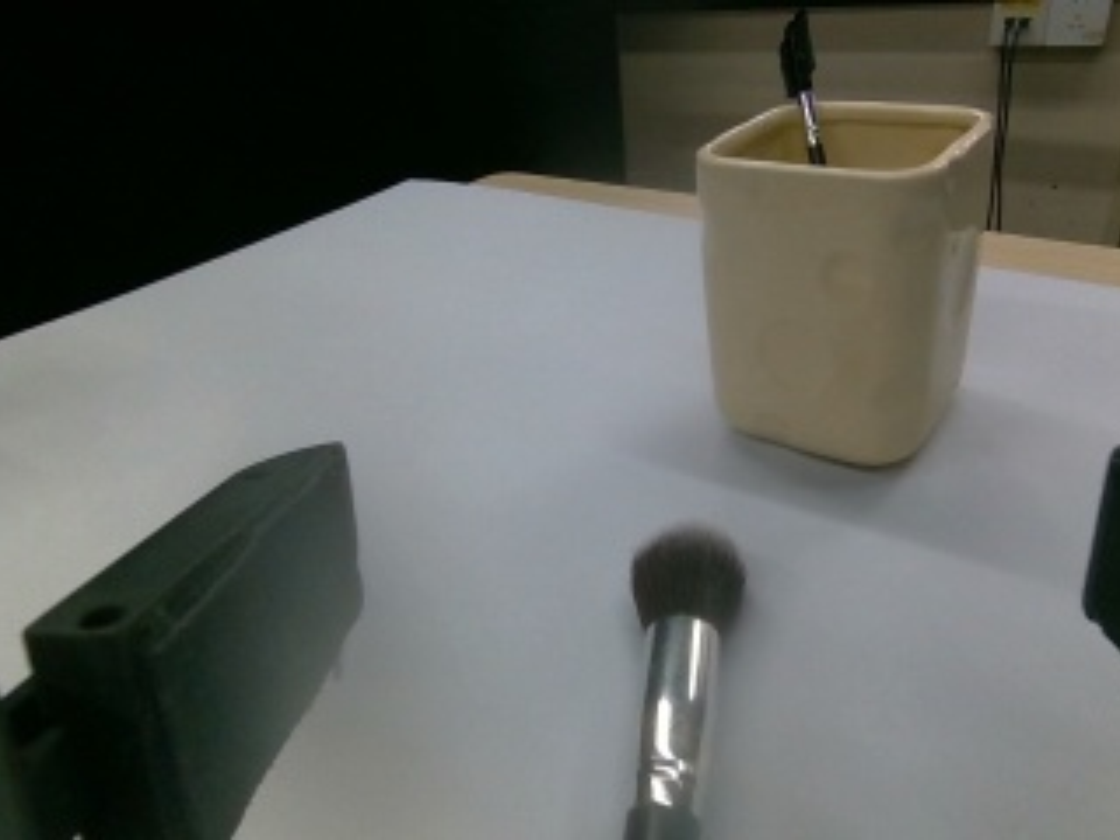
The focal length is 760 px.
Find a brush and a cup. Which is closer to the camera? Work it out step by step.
Brush: pixel (680, 673), depth ≈ 19.1 cm
Cup: pixel (838, 278), depth ≈ 23.2 cm
Compare the depths: 19.1 < 23.2
Closer to the camera: brush
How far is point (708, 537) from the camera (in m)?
0.218
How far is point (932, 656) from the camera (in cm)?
20.7
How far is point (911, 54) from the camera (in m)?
1.354
